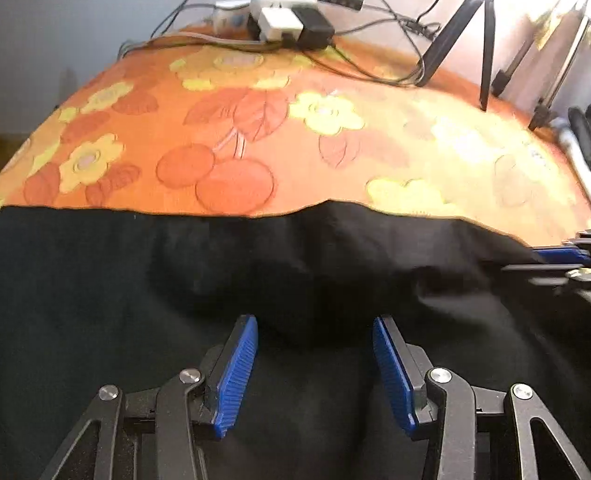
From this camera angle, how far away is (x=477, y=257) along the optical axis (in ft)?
0.494

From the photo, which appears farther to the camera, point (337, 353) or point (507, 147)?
point (507, 147)

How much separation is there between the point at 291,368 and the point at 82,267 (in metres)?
0.124

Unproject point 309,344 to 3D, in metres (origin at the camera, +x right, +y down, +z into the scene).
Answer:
(0.006, 0.046, 0.121)

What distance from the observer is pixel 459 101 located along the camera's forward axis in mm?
309

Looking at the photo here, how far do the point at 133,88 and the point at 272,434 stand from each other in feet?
1.115

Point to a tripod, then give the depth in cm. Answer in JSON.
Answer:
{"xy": [452, 37], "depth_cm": 25.2}

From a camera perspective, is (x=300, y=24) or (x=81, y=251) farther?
(x=300, y=24)

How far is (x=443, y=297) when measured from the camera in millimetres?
134

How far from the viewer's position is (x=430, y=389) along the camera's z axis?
0.065m

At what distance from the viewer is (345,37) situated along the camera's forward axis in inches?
15.26

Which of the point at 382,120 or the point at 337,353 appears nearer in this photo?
the point at 337,353

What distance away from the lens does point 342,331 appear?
123mm

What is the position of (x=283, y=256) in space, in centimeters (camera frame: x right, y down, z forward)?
(-0.6, 0.7, 13.4)

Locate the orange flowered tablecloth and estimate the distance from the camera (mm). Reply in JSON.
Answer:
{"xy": [237, 133], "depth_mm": 209}

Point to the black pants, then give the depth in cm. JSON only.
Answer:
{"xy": [274, 310], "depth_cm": 12.6}

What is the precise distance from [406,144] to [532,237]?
13.9 cm

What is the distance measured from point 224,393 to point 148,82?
328 millimetres

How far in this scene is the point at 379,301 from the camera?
0.130 metres

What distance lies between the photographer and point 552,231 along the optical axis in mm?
196
